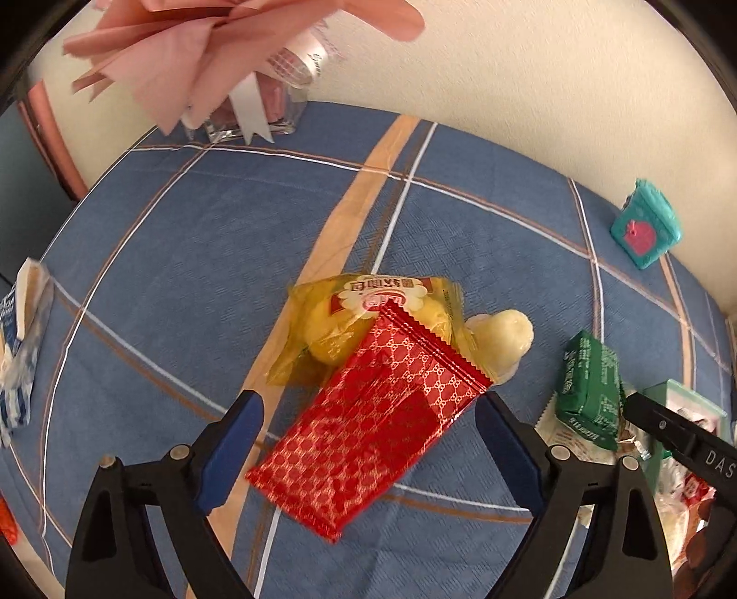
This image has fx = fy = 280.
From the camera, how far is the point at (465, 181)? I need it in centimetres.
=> 23.7 cm.
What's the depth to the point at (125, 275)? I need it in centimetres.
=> 17.3 cm.
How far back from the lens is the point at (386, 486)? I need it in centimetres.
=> 11.6 cm.
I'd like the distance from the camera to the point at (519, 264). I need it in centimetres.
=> 19.8 cm.
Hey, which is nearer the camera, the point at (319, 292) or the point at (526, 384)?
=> The point at (319, 292).
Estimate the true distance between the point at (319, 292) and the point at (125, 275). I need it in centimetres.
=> 18.8 cm.
